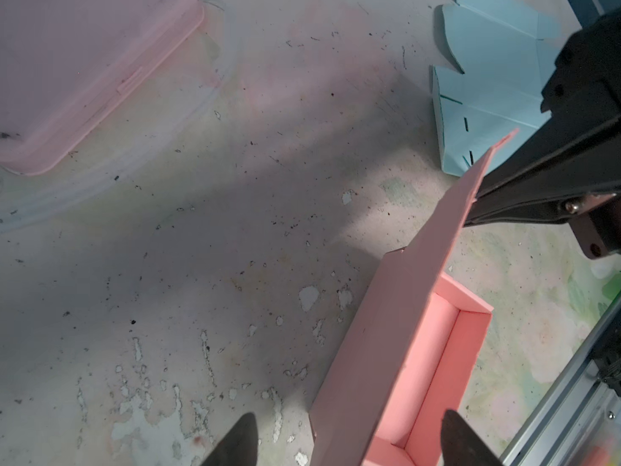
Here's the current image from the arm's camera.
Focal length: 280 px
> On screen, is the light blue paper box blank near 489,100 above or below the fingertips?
above
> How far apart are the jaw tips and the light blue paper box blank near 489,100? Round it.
~0.42 m
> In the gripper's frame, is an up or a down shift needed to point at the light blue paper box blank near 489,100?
up
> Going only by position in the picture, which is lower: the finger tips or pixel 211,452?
pixel 211,452
